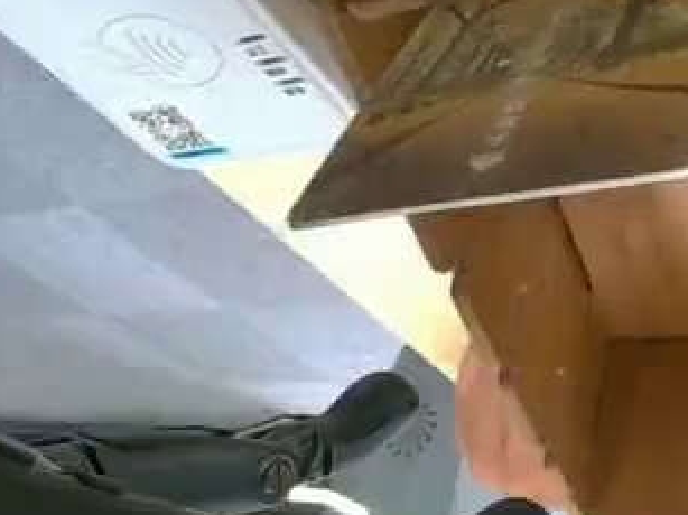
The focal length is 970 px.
true distance the spot at (673, 395) to the spot at (617, 462) ... 0.02 m
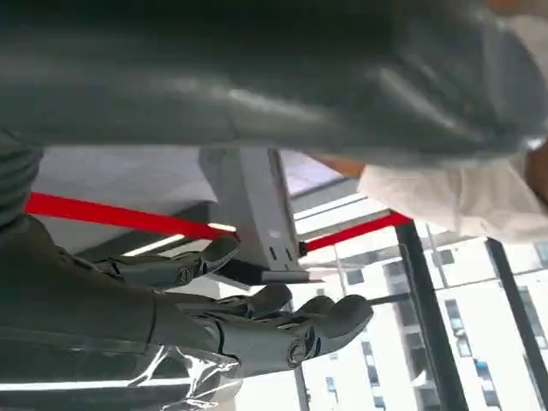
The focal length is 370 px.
true distance the spot at (547, 393) to the spot at (463, 386) ... 0.56 m
